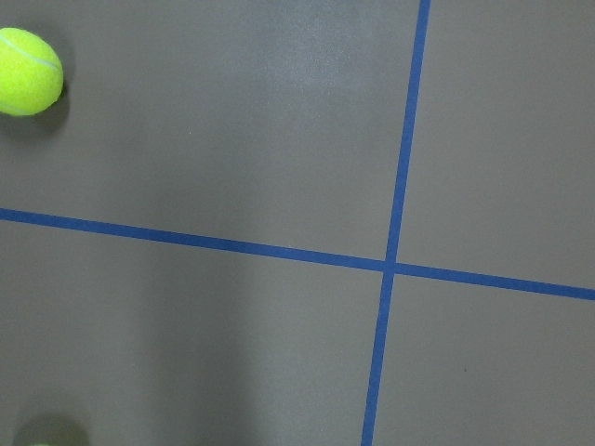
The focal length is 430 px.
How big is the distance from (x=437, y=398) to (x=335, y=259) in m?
0.15

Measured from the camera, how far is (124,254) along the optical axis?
37.9cm

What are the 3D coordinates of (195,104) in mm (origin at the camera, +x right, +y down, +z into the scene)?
(-89, -104, 381)

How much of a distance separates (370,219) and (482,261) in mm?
108

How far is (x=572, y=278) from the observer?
0.39 metres

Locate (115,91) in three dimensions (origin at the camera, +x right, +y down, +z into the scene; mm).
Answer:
(-159, -115, 379)

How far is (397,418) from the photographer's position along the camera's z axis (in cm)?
38.4

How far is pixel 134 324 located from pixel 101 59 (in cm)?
23.5

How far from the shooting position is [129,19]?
0.38 meters

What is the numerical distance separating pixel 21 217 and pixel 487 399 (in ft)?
1.46

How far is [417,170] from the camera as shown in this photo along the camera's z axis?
38.6 centimetres

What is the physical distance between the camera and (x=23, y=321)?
1.230 feet

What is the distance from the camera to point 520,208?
0.39 metres

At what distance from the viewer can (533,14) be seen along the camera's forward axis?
15.24 inches

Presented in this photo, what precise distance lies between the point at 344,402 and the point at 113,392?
7.98 inches

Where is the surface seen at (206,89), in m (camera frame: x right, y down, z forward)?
(-0.079, -0.117, 0.381)

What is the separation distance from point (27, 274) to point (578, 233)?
0.49 m

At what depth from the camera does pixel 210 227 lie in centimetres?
38.1
